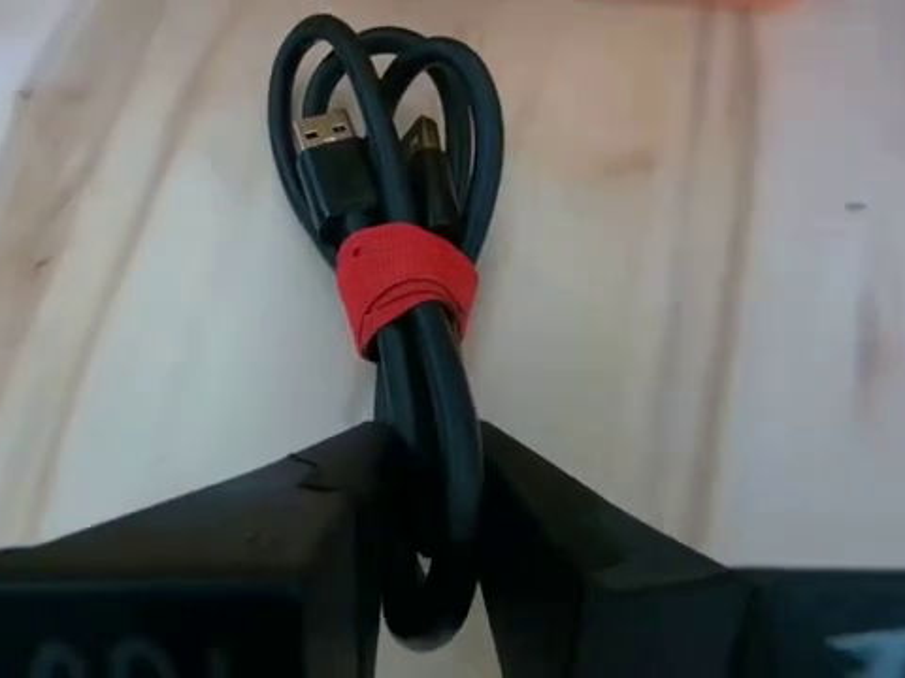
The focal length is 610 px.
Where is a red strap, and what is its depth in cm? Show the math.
Location: (402, 270)
Endpoints: (341, 299), (473, 265)
Span in the image = sqrt((473 - 341)^2 + (299 - 265)^2) = 136 px
Real span: about 2.4 cm
Depth = focal length * real span / span in the image = 610 * 2.4 / 136 = 10.8 cm
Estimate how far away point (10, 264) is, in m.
0.147
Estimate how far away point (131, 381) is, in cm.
13.5
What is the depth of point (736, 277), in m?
0.127
